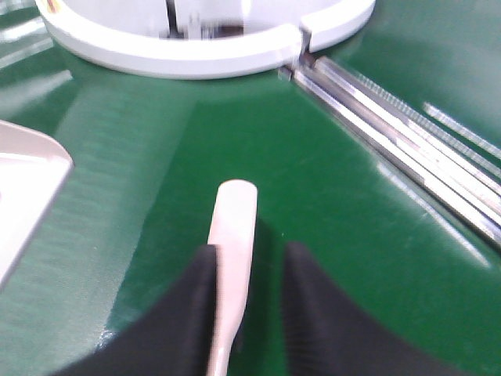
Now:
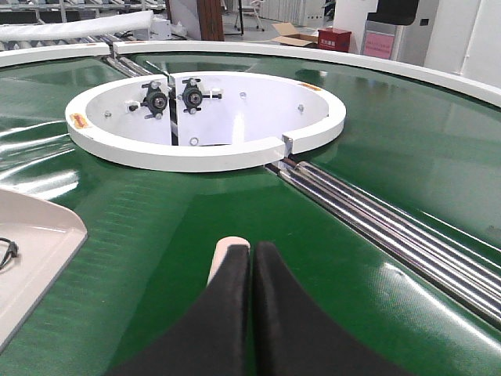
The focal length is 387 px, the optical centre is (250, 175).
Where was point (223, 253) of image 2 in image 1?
[225, 203]
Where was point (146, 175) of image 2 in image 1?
[137, 83]
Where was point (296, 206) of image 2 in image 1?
[311, 124]
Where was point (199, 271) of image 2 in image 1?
[199, 211]
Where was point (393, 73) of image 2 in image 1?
out of view
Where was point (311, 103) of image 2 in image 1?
out of view
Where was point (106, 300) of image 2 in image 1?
[98, 247]
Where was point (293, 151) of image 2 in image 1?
[312, 48]
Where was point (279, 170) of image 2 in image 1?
[294, 72]
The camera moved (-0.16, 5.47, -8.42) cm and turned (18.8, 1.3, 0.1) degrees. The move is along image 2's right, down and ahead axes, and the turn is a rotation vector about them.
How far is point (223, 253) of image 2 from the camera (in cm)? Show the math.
Match in image 1: (225, 203)
Lens distortion: small
Without the rotation = (225, 203) rotated by (-18.8, -1.3, -0.1) degrees = (214, 339)
Disparity in y = 339 - 253 = 86 px
Pixels from centre = 339 - 175 = 164 px
Depth = (focal length * move down - pixels from centre * move ahead) / disparity = (387 * 5.47 - 164 * (-8.42)) / 86 = (2116.89 - (-1380.88)) / 86 = 3497.77 / 86 = 40.7 cm
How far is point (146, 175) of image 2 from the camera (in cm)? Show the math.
Match in image 1: (137, 83)
Lens distortion: small
Without the rotation = (137, 83) rotated by (-18.8, -1.3, -0.1) degrees = (130, 212)
Disparity in y = 212 - 175 = 37 px
Pixels from centre = 212 - 175 = 37 px
Depth = (focal length * move down - pixels from centre * move ahead) / disparity = (387 * 5.47 - 37 * (-8.42)) / 37 = (2116.89 - (-311.54)) / 37 = 2428.43 / 37 = 65.6 cm
